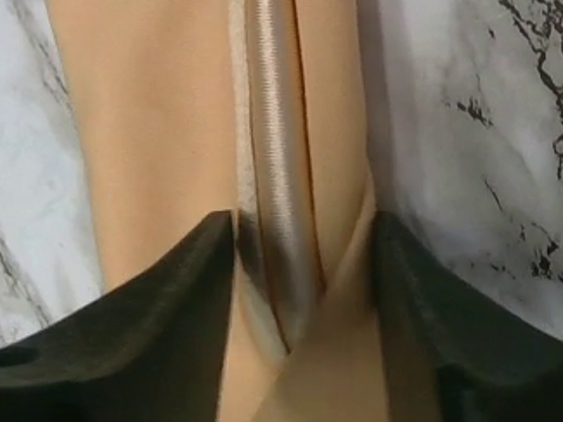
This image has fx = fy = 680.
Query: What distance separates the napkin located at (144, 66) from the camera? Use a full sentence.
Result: The camera sees the napkin located at (144, 66) at a depth of 15.8 cm.
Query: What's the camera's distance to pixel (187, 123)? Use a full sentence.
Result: Pixel (187, 123) lies at roughly 15.9 cm from the camera.
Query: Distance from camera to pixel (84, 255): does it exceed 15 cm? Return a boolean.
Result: True
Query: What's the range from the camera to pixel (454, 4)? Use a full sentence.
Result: Relative to the camera, pixel (454, 4) sits at a depth of 12.6 cm.
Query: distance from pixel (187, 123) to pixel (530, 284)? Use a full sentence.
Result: Pixel (187, 123) and pixel (530, 284) sit about 8.4 cm from each other.
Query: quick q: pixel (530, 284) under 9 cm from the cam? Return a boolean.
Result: False
